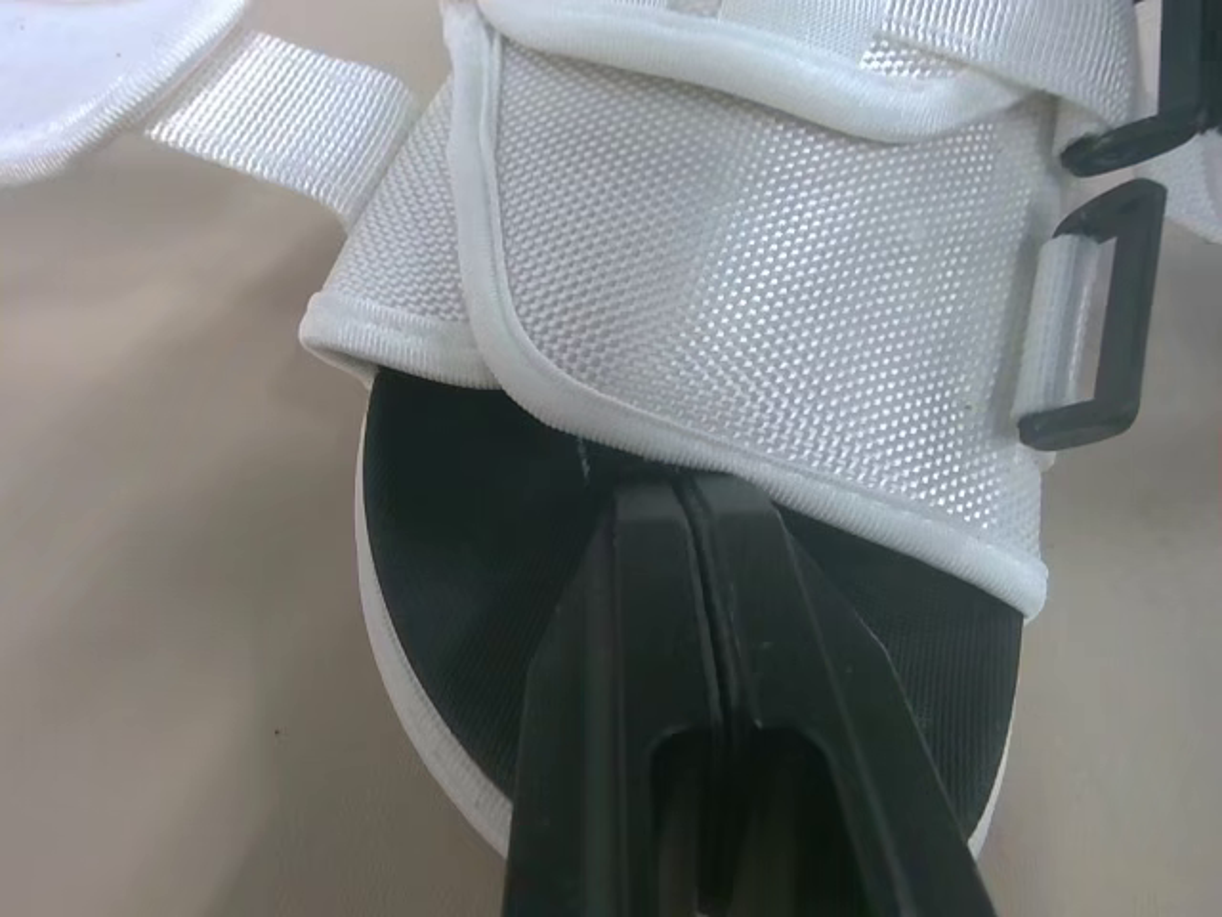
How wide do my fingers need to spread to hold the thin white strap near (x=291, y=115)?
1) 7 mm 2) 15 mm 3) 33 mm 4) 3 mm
3
